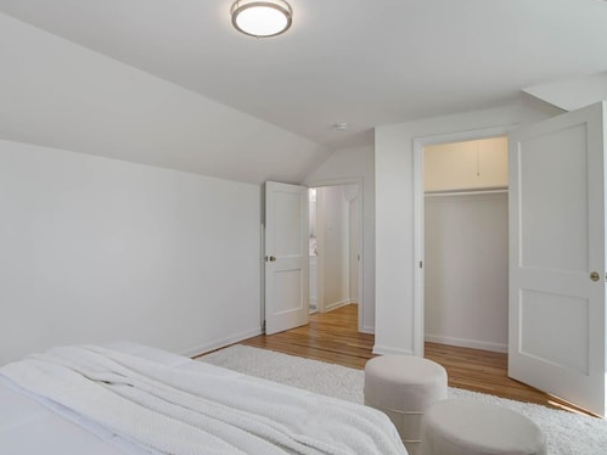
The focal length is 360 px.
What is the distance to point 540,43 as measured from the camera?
2281 millimetres

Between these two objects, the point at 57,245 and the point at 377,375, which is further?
the point at 57,245

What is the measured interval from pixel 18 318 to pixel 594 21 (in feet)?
13.1

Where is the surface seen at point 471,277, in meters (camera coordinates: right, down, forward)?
(1.87, 0.57, 4.11)

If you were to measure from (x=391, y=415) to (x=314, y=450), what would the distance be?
113cm

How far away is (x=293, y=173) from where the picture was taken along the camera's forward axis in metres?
4.89

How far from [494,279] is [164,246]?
11.4ft

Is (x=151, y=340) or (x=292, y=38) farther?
(x=151, y=340)

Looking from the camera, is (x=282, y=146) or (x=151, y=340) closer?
(x=151, y=340)

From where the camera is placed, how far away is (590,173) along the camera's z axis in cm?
259

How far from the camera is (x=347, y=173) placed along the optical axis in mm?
4904

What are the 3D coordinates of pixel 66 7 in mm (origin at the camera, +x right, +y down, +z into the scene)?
(-1199, -1106, 1777)

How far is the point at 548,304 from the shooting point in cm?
288

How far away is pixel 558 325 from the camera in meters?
2.78

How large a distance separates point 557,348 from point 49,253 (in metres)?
3.85

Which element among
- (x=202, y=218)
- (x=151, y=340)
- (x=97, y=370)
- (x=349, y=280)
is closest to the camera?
(x=97, y=370)

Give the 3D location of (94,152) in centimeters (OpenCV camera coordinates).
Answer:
(-169, -60, 283)

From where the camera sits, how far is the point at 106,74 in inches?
93.0

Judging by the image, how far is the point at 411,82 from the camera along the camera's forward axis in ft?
9.14

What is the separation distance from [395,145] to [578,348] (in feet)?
7.57

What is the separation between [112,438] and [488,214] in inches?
159

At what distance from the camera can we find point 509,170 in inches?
127

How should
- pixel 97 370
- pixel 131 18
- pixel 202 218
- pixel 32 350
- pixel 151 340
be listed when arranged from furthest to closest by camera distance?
pixel 202 218 > pixel 151 340 > pixel 32 350 > pixel 131 18 > pixel 97 370
